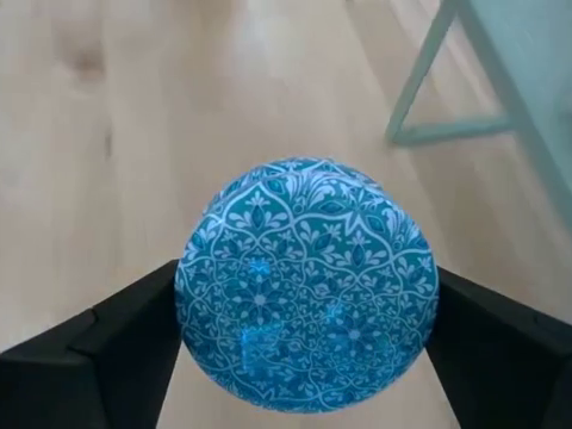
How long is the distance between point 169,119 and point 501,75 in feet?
0.79

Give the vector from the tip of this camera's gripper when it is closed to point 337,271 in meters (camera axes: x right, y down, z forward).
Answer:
(0.006, -0.006, -0.025)

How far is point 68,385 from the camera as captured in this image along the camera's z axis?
51 mm

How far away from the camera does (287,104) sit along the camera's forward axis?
33.5cm

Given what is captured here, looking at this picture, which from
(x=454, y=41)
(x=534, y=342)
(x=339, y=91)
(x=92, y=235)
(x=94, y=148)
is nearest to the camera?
(x=534, y=342)

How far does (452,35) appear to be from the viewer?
0.38 m

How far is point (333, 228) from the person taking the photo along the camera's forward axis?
0.274 ft

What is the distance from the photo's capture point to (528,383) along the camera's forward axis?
66mm

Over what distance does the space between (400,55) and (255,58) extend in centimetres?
13.7

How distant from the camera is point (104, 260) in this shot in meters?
0.27

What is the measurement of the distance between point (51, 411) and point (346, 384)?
0.06 m

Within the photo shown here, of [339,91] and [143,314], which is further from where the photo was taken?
[339,91]

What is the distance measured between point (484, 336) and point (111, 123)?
0.32 metres

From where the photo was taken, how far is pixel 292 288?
8.6cm

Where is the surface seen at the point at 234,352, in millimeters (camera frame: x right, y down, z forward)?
(-12, 32, 89)

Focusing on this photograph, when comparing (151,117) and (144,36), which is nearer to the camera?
(151,117)

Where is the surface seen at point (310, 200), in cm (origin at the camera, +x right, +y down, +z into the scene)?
(0.5, -0.3, 8.3)

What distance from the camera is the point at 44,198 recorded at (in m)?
0.28

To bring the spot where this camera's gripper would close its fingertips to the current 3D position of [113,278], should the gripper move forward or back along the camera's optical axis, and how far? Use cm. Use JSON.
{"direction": "forward", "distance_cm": 15.4}

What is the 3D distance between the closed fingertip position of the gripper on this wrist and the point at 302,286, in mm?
24

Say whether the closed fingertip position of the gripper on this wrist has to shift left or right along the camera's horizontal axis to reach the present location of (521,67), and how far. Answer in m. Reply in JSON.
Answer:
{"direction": "right", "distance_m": 0.105}

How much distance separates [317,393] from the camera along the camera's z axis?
93 millimetres

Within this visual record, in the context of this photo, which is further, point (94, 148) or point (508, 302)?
point (94, 148)

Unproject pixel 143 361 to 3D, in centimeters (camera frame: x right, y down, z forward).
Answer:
(-2.8, 2.9, 7.4)

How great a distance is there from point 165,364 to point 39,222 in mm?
245

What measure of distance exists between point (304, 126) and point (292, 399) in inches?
10.32

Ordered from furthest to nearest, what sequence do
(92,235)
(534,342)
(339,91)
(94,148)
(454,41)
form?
1. (454,41)
2. (339,91)
3. (94,148)
4. (92,235)
5. (534,342)
